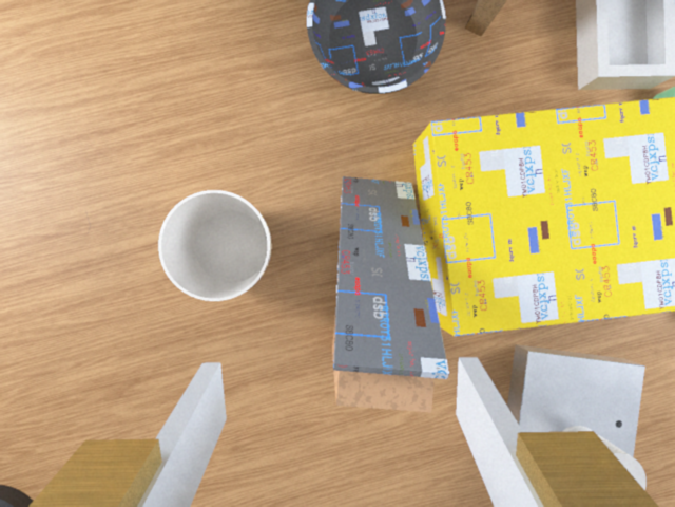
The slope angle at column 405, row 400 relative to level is 0 deg.
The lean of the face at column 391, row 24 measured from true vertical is 90 deg.
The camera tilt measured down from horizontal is 88 deg.
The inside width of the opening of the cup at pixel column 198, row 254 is 0.076 meters.
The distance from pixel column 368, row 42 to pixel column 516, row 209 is 0.189 meters.
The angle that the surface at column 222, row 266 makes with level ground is 0 deg.
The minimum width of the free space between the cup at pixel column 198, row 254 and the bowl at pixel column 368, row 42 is 0.121 meters.
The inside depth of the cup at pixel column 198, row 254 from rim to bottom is 0.057 meters.
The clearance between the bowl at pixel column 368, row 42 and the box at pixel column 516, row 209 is 0.040 meters.
